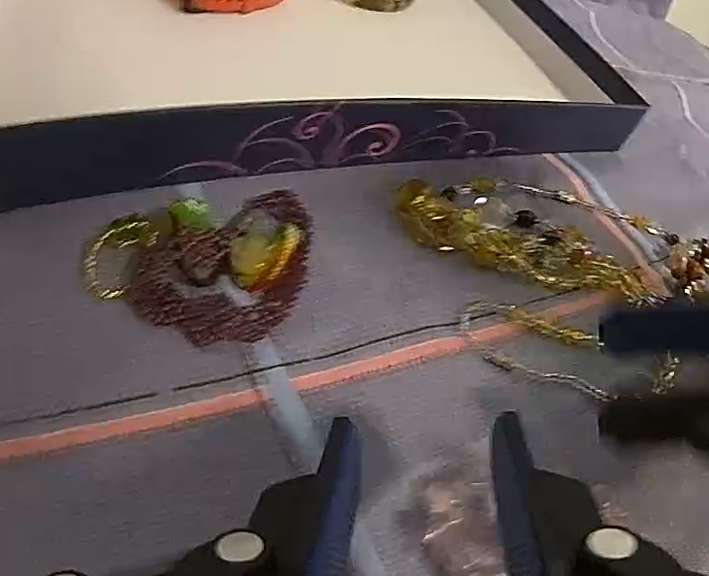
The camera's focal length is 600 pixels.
> How do point <365, 197> and point <142, 513> compare, which is closer to the camera?
Point <142, 513>, I think.
> Depth order question: does point <497, 285> come after point <548, 570> going away from the camera?
yep
> How far is it from point <142, 513> over to point <345, 272>?
About 9.4 centimeters.
> Find the real distance, not the image one, between point <148, 519> and point <548, 570>.
~8.9 centimeters
